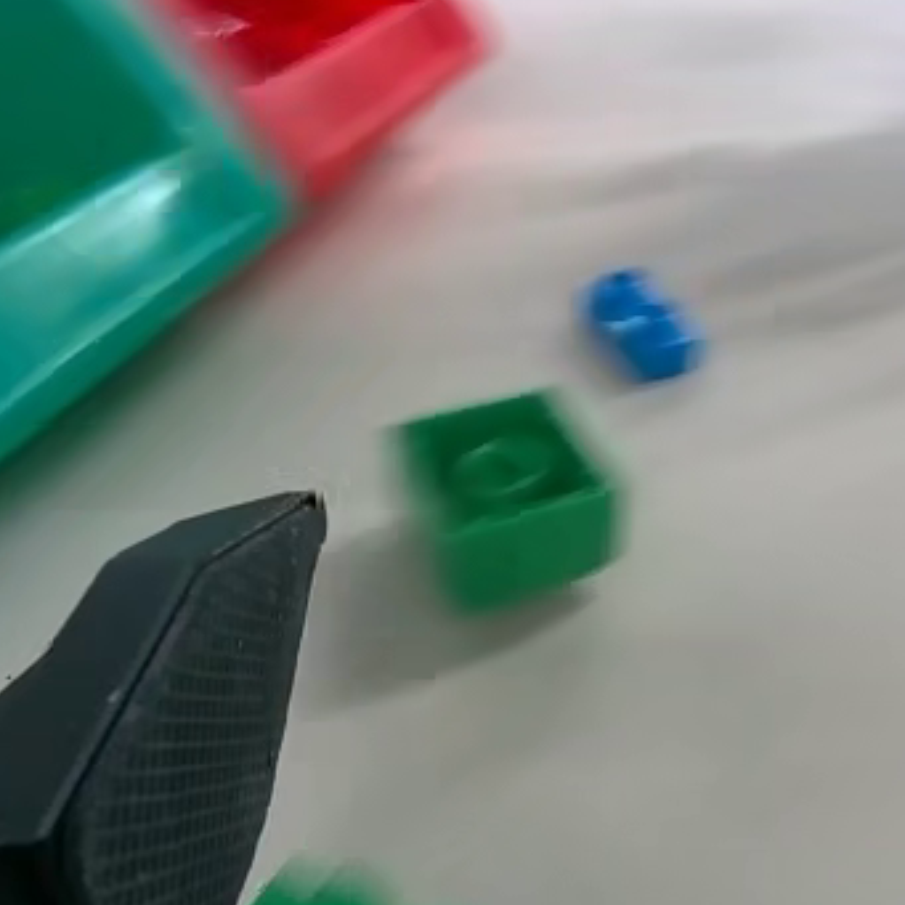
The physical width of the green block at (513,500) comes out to 3 cm.
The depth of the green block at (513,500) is 18 cm.
